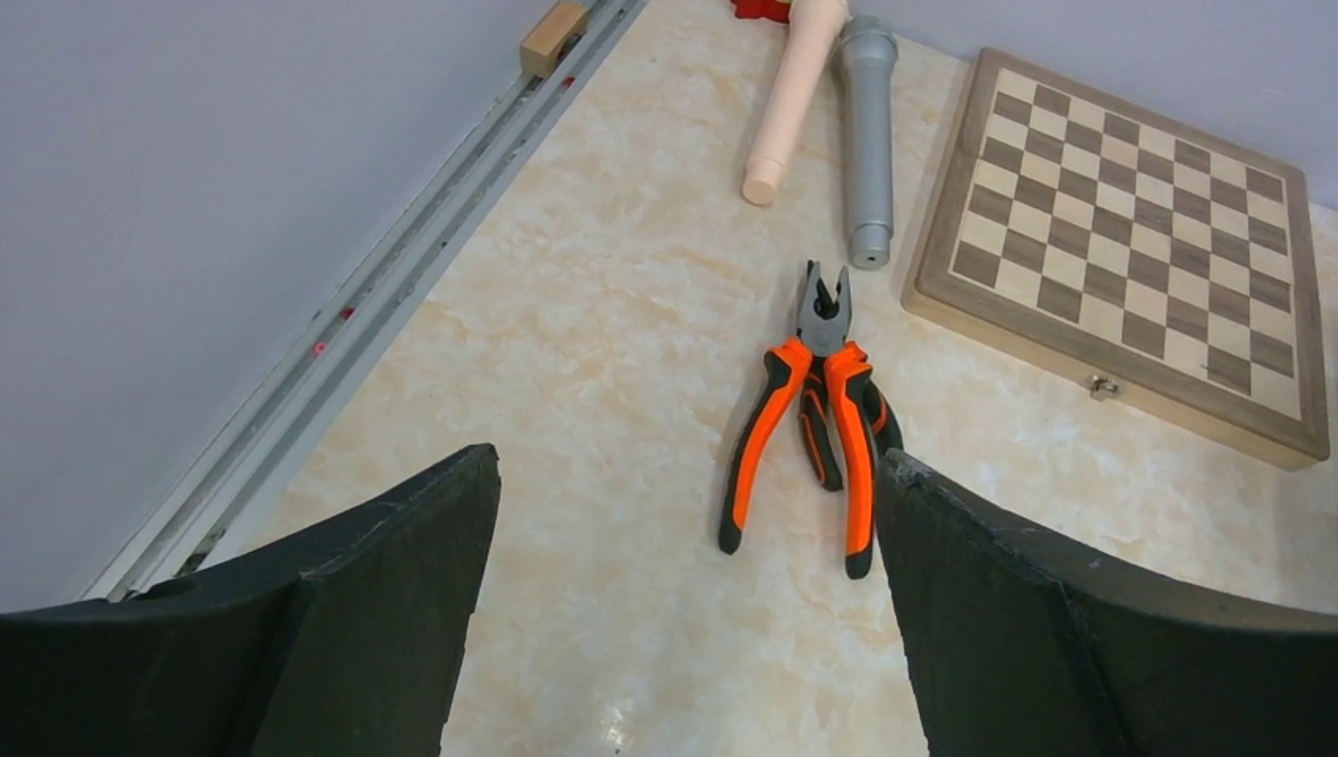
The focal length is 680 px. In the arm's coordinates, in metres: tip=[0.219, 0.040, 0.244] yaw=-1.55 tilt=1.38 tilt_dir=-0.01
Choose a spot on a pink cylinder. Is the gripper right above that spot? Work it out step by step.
Pink cylinder: at (789, 103)
Where the gripper would land: (614, 632)
Offset right in the image ≈ 0.113 m
Offset up in the image ≈ 0.375 m
Image right, in the arm's axes = (cos(yaw), sin(yaw)) = (cos(-1.55), sin(-1.55)) = (0.021, -1.000)
Image up, in the arm's axes = (-sin(yaw), cos(yaw)) = (1.000, 0.021)
Move = offset right × image right + offset up × image up = 0.113 × (0.021, -1.000) + 0.375 × (1.000, 0.021) = (0.377, -0.105) m
Goal = tip + move = (0.219, 0.040) + (0.377, -0.105) = (0.596, -0.065) m
Distance to move = √(0.377² + (-0.105)²) = 0.391 m
Lined up (within 0.02 m)? 0.391 ≥ 0.02, so no
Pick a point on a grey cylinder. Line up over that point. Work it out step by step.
Grey cylinder: at (868, 126)
Where the gripper would land: (614, 632)
Offset right in the image ≈ 0.172 m
Offset up in the image ≈ 0.358 m
Image right, in the arm's axes = (cos(yaw), sin(yaw)) = (cos(-1.55), sin(-1.55)) = (0.021, -1.000)
Image up, in the arm's axes = (-sin(yaw), cos(yaw)) = (1.000, 0.021)
Move = offset right × image right + offset up × image up = 0.172 × (0.021, -1.000) + 0.358 × (1.000, 0.021) = (0.362, -0.164) m
Goal = tip + move = (0.219, 0.040) + (0.362, -0.164) = (0.581, -0.124) m
Distance to move = √(0.362² + (-0.164)²) = 0.397 m
Lined up to begin with (within 0.02 m)? 0.397 ≥ 0.02, so no
